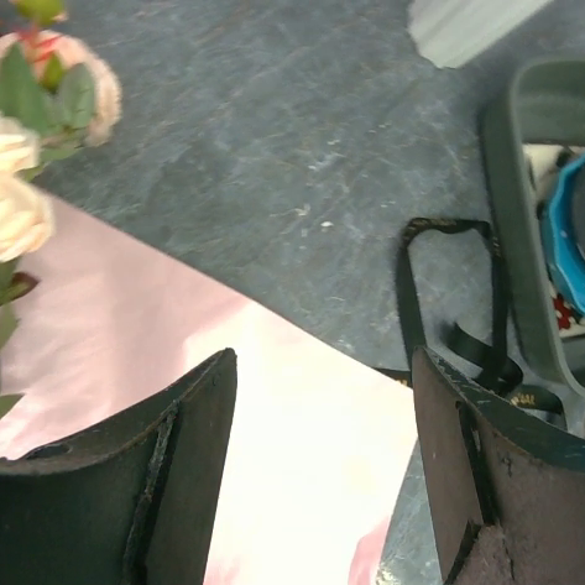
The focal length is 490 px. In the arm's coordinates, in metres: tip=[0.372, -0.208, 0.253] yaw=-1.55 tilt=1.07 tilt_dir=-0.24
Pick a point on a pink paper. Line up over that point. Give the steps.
Pink paper: pixel (119, 318)
Going straight down, the gripper lands at: (190, 362)
Error right in the picture ≈ -0.051 m
Error up in the picture ≈ 0.031 m
Picture right, in the arm's axes = (cos(yaw), sin(yaw)) = (cos(-1.55), sin(-1.55)) = (0.021, -1.000)
Picture up, in the arm's axes = (-sin(yaw), cos(yaw)) = (1.000, 0.021)
Move = error right × picture right + error up × picture up = -0.051 × (0.021, -1.000) + 0.031 × (1.000, 0.021) = (0.030, 0.052) m
Target = tip + move = (0.372, -0.208) + (0.030, 0.052) = (0.402, -0.156) m
Length of the move = √(0.030² + 0.052²) = 0.060 m
Lined up before moving (within 0.02 m)? 0.060 ≥ 0.02, so no
